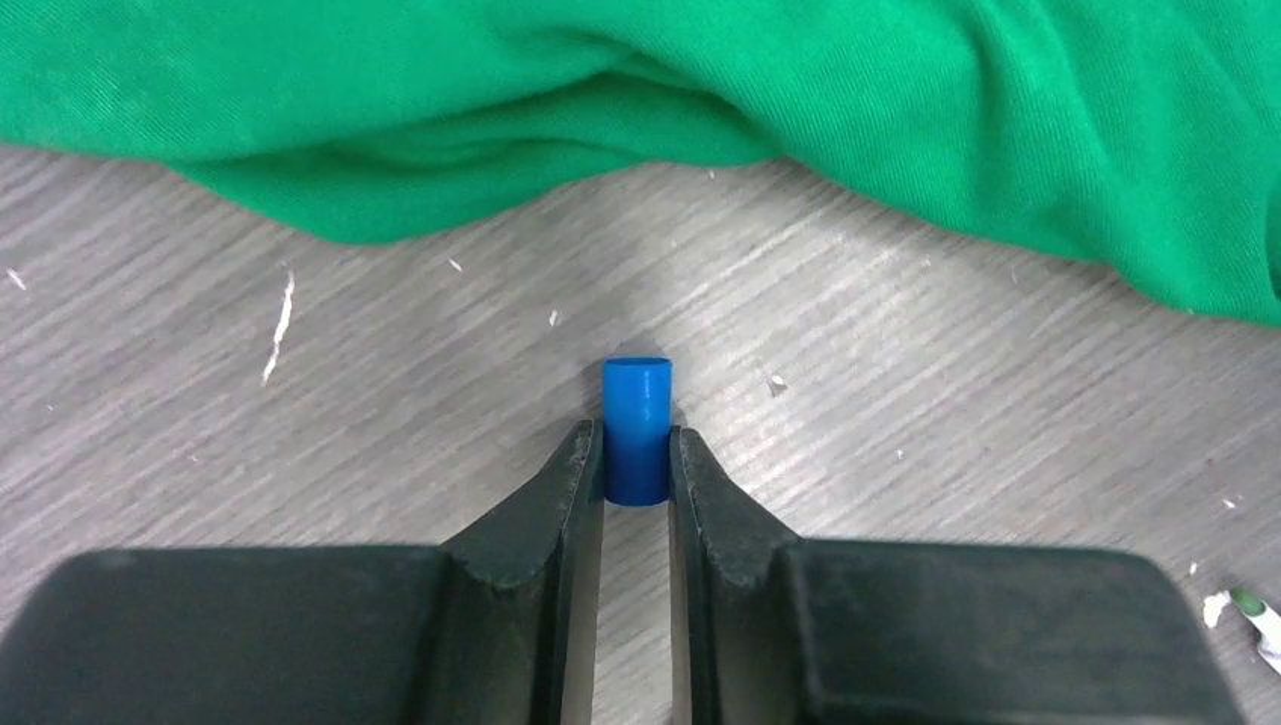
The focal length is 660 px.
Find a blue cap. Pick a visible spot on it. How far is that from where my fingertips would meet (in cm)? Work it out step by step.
Where the fingertips would meet: pixel (629, 445), depth: about 14.9 cm
Blue cap: pixel (635, 428), depth: about 13.9 cm
Ahead = object depth - fingertip depth = 13.9 - 14.9 = -1.0 cm
Right of the fingertips: about 0.1 cm
Down from the fingertips: about -0.5 cm
Distance = sqrt(ahead^2 + right^2 + down^2) = sqrt((-1.0)^2 + 0.1^2 + (-0.5)^2) = 1.1 cm
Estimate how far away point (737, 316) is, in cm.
15.1
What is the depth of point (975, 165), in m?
0.120
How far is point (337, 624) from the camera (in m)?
0.032
